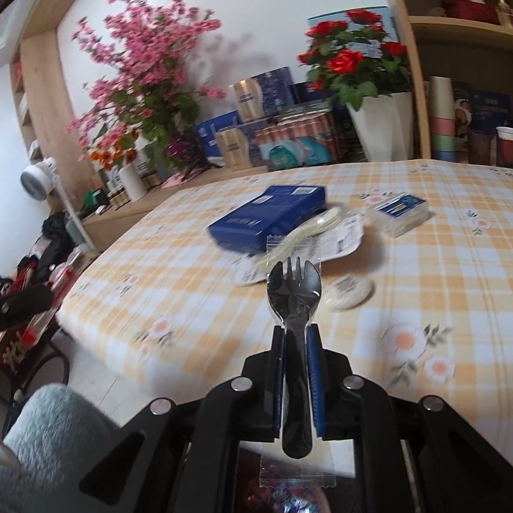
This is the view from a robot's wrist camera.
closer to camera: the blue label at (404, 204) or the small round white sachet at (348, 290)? The small round white sachet, I think.
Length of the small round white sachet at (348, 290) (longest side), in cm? Approximately 5 cm.
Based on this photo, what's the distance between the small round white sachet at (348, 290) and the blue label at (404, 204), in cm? 16 cm or so.
